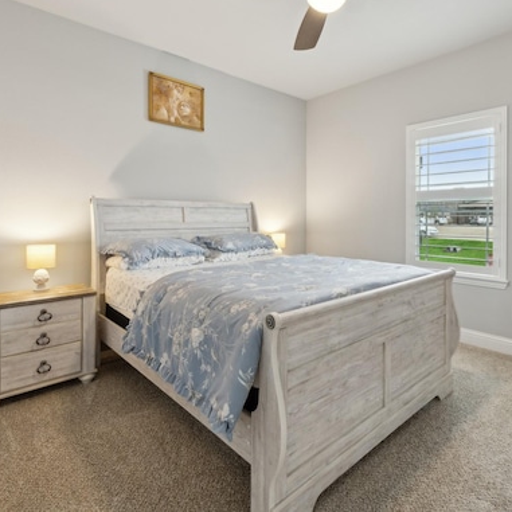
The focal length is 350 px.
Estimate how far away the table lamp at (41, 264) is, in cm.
250.8
